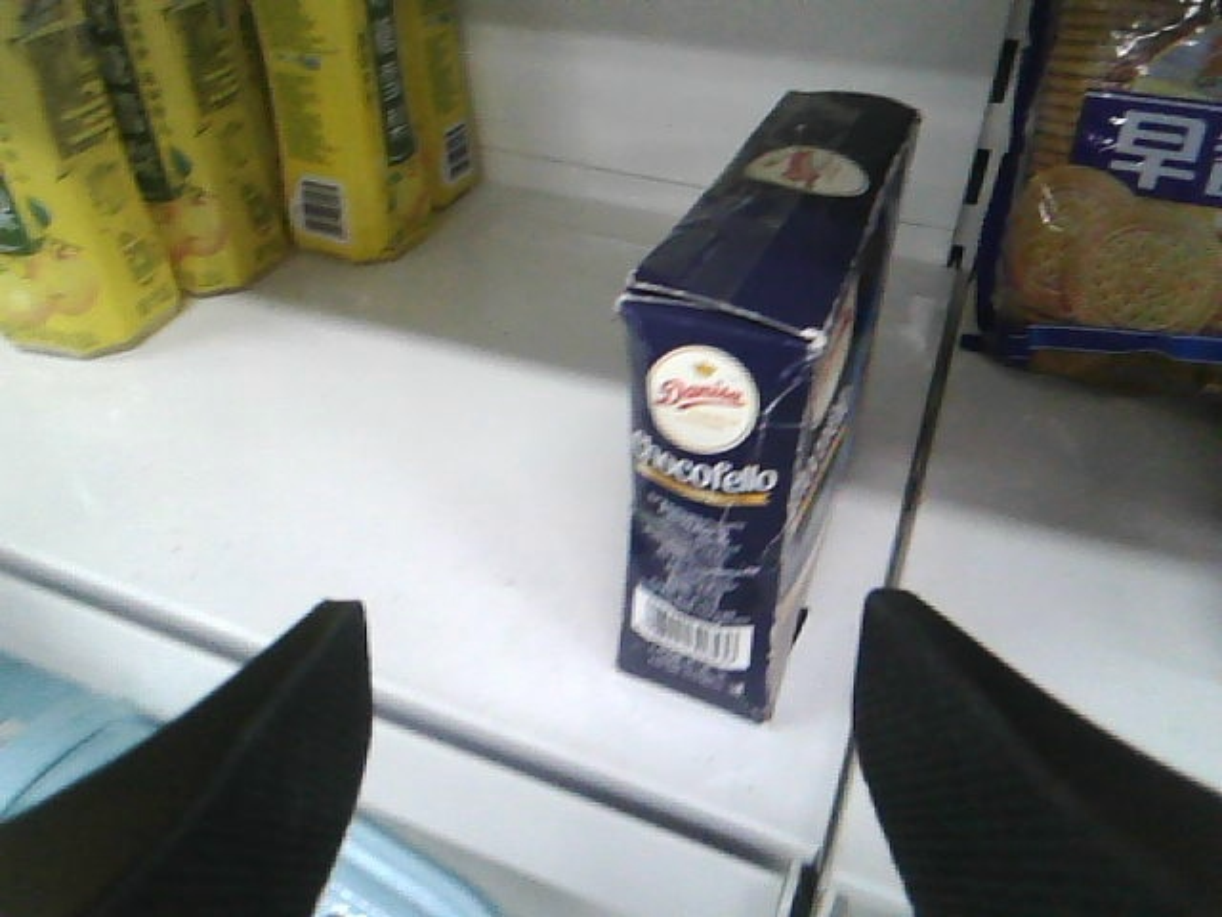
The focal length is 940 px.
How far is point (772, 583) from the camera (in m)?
0.215
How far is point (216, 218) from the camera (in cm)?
40.7
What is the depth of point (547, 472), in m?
0.330
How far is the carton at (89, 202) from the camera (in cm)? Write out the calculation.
Physical size ≈ 11.5 cm
Edges: (89, 48), (89, 354)
Size in pixels = 354 − 48 = 306 px
Depth = focal length × physical size ÷ size in pixels = 940 × 11.5 ÷ 306 = 35.3 cm
